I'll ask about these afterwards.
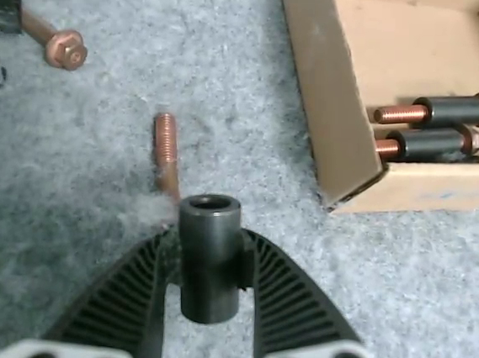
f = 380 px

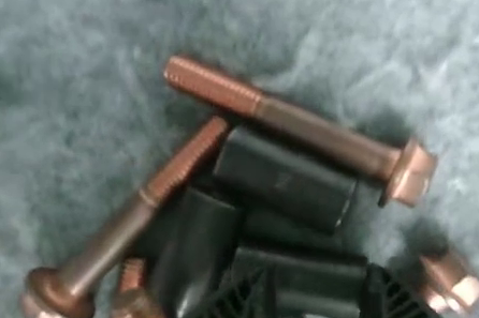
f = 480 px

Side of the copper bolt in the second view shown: right.
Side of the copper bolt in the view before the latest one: left.
